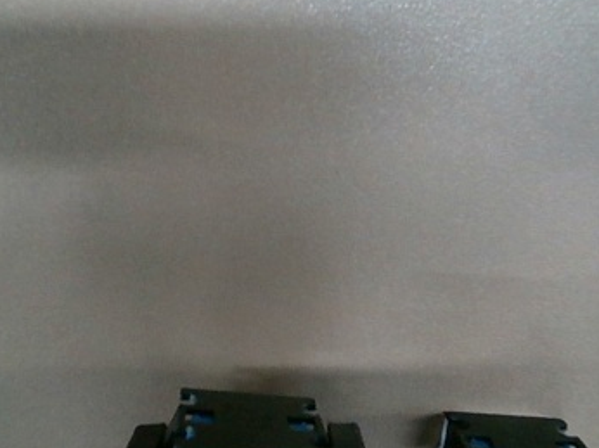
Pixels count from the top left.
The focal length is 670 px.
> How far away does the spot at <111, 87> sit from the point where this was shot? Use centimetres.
The camera is 14.7 centimetres from the spot at <111, 87>.
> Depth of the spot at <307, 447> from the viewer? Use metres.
It's 0.140 metres away.
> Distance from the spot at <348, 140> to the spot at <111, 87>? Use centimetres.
approx 5.4 centimetres
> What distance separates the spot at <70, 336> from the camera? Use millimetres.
Close to 163 millimetres.
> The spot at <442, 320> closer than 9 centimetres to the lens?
no
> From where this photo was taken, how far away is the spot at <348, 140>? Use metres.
Depth: 0.152 metres.
